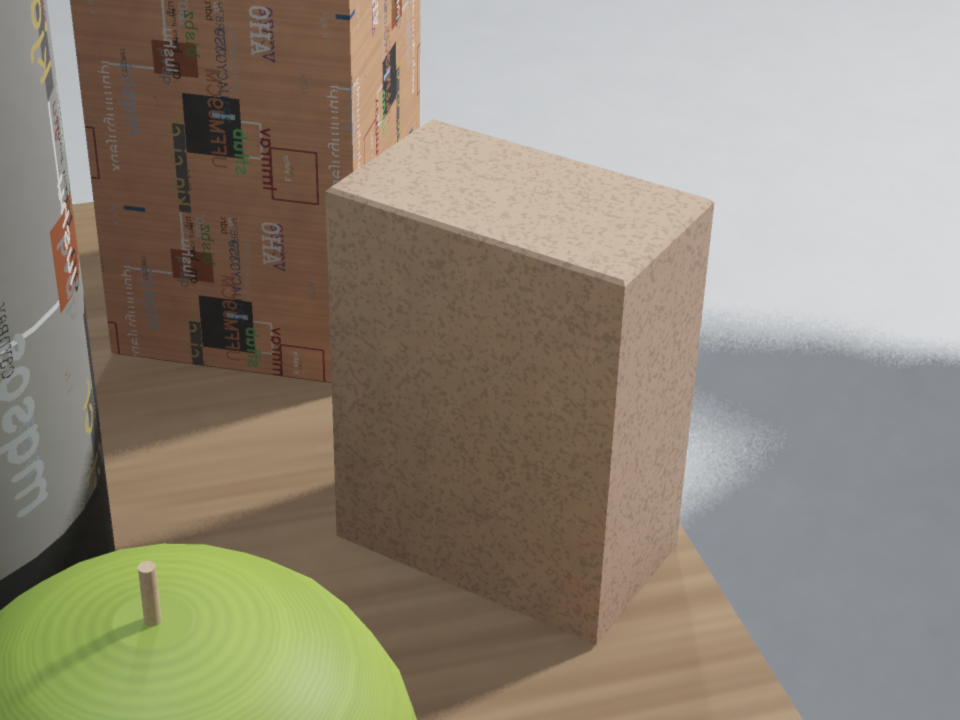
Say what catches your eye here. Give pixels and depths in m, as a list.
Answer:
- box (514, 369): 0.325 m

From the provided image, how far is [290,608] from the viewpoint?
0.255 m

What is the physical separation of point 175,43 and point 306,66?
0.031m

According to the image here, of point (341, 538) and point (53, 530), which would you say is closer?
point (53, 530)

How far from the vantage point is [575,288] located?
0.308 metres

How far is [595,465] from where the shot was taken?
326 mm

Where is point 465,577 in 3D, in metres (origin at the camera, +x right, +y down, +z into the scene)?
(-0.003, 0.046, 0.361)

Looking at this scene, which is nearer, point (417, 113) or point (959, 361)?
point (417, 113)

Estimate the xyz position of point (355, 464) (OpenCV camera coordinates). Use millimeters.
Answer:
(-26, 22, 362)

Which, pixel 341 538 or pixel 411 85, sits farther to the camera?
pixel 411 85

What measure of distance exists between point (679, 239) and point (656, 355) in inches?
0.93

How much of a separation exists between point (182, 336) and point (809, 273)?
1.382m

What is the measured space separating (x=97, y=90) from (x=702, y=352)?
49.61 inches

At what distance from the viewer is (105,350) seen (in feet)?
1.437

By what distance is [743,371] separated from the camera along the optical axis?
159.2 centimetres

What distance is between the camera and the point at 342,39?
375mm

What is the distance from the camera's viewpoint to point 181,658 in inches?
9.48

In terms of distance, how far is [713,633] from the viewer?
35.4cm
